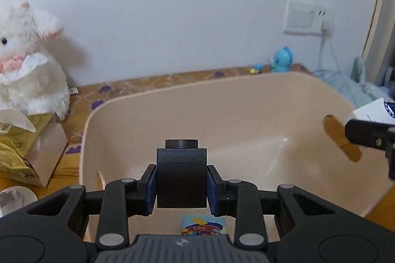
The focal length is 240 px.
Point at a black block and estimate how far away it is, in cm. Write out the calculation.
Pixel: (181, 176)
Opposite edges: (181, 139), (181, 208)
Span in the image = 208 - 139 = 69 px
Physical span ≈ 4.3 cm
Distance = focal length × physical span / span in the image = 240 × 4.3 / 69 = 15.0 cm
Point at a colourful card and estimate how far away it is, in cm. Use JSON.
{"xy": [203, 224], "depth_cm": 23.4}
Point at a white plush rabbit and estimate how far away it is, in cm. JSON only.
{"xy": [22, 58], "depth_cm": 31.4}
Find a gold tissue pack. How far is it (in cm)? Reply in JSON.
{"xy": [13, 144], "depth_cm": 25.6}
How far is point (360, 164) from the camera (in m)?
0.23
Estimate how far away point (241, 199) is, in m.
0.09
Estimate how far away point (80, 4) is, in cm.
38.8
